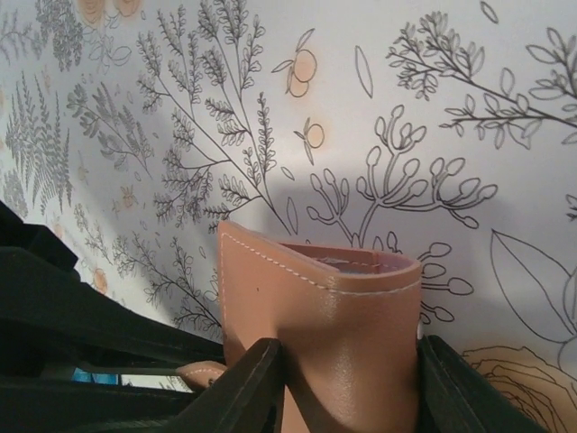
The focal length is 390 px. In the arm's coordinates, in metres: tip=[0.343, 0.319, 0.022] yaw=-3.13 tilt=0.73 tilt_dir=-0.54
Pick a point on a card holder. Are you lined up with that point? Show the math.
Card holder: at (341, 306)
Going straight down, the gripper lands at: (353, 357)
Gap right in the image ≈ 0.011 m (measured parallel to the ground, though from here the point appears left of the landing spot)
Gap up in the image ≈ 0.019 m
Image right, in the arm's axes = (cos(yaw), sin(yaw)) = (cos(-3.13), sin(-3.13)) = (-1.000, -0.012)
Image up, in the arm's axes = (-sin(yaw), cos(yaw)) = (0.012, -1.000)
Move = gap right × image right + gap up × image up = 0.011 × (-1.000, -0.012) + 0.019 × (0.012, -1.000) = (-0.011, -0.019) m
New position = tip + move = (0.343, 0.319) + (-0.011, -0.019) = (0.332, 0.300) m
Length of the move = √((-0.011)² + (-0.019)²) = 0.022 m
Lined up (within 0.02 m)? 0.022 ≥ 0.02, so no
